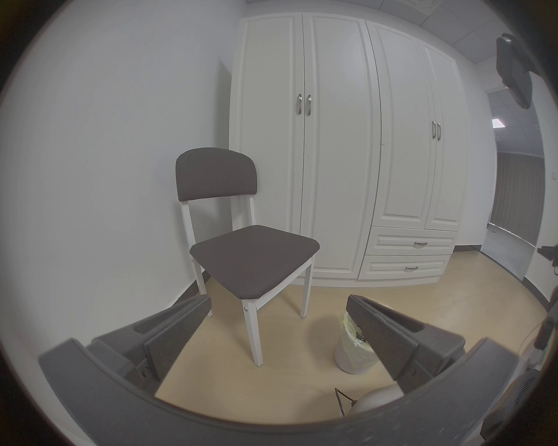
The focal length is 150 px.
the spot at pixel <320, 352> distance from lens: 20.2 in
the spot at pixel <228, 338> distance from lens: 22.3 in
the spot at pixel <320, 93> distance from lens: 23.1 in
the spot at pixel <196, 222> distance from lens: 33.1 in
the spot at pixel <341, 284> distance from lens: 35.9 in
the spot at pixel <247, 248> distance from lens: 20.4 in
